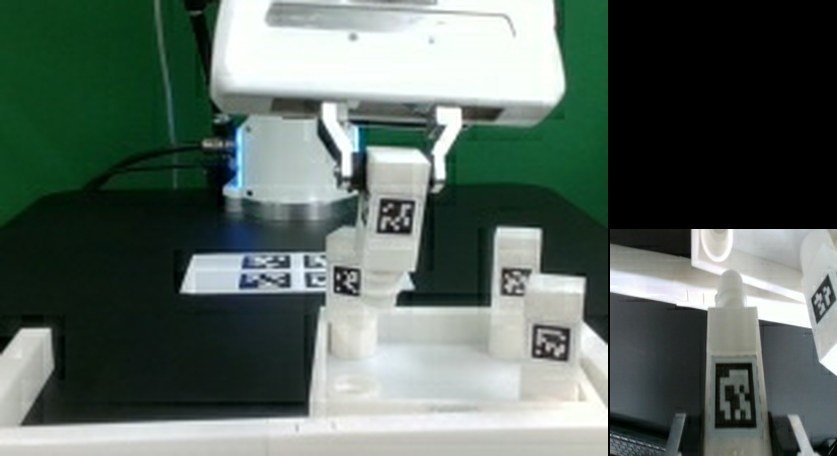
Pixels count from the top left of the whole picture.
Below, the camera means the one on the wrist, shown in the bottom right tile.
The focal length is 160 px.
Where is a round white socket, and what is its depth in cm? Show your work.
Position in the image: (713, 243)
Edges: (702, 245), (732, 245)
Size in the image = 732 − 702 = 30 px
Physical size ≈ 3.3 cm
Distance = focal length × physical size / size in the image = 160 × 3.3 / 30 = 17.6 cm
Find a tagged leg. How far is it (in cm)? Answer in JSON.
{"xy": [821, 295], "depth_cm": 16.0}
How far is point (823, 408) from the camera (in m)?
0.342
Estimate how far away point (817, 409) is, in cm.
34.5
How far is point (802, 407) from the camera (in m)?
0.346
